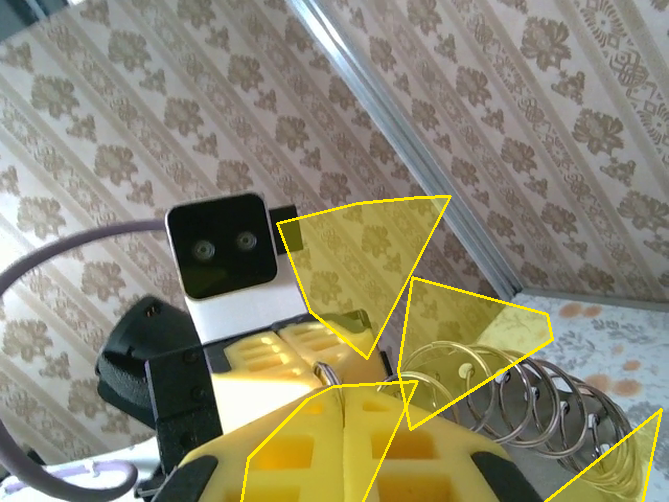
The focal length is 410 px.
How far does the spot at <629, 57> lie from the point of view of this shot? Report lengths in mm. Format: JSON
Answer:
{"answer_mm": 448}
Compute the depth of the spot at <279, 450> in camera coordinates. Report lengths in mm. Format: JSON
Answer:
{"answer_mm": 71}
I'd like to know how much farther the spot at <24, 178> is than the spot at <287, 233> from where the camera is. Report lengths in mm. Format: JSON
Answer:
{"answer_mm": 451}
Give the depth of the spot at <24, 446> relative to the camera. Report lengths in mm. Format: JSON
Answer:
{"answer_mm": 643}
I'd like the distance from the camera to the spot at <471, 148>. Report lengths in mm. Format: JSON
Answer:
{"answer_mm": 743}
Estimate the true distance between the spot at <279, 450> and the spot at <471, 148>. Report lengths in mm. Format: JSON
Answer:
{"answer_mm": 752}
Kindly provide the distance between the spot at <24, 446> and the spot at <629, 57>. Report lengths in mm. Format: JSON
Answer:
{"answer_mm": 995}
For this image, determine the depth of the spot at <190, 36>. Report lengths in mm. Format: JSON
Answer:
{"answer_mm": 723}
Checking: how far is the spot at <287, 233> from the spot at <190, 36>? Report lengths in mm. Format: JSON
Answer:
{"answer_mm": 695}
